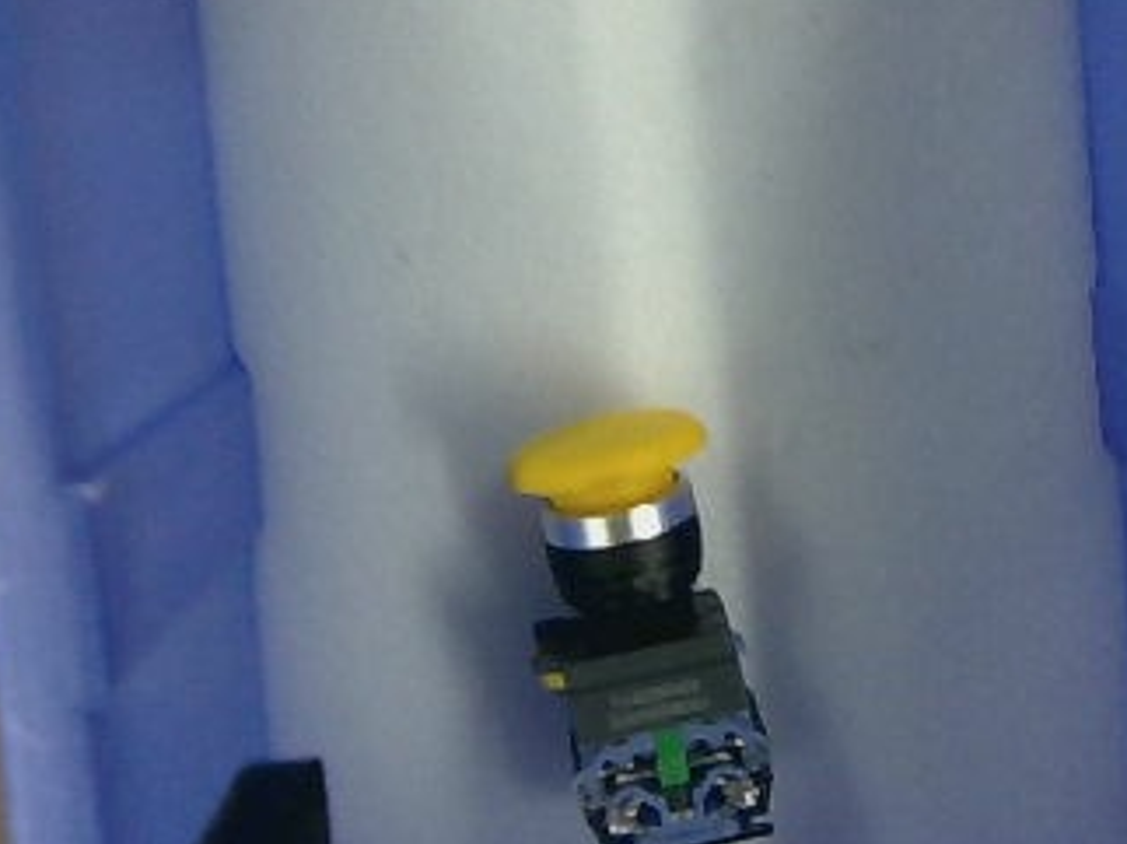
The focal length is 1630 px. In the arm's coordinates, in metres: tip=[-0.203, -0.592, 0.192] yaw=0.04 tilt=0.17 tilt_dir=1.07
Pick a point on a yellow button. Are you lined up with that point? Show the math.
Yellow button: pixel (638, 642)
Spot straight below the gripper: (696, 546)
Offset right in the image ≈ -0.011 m
Offset up in the image ≈ -0.018 m
Image right, in the arm's axes = (cos(yaw), sin(yaw)) = (cos(0.04), sin(0.04)) = (0.999, 0.040)
Image up, in the arm's axes = (-sin(yaw), cos(yaw)) = (-0.040, 0.999)
Move = offset right × image right + offset up × image up = -0.011 × (0.999, 0.040) + (-0.018) × (-0.040, 0.999) = (-0.010, -0.018) m
Target = tip + move = (-0.203, -0.592) + (-0.010, -0.018) = (-0.213, -0.610) m
Distance to move = √((-0.010)² + (-0.018)²) = 0.021 m
Lined up (within 0.02 m)? 0.021 ≥ 0.02, so no
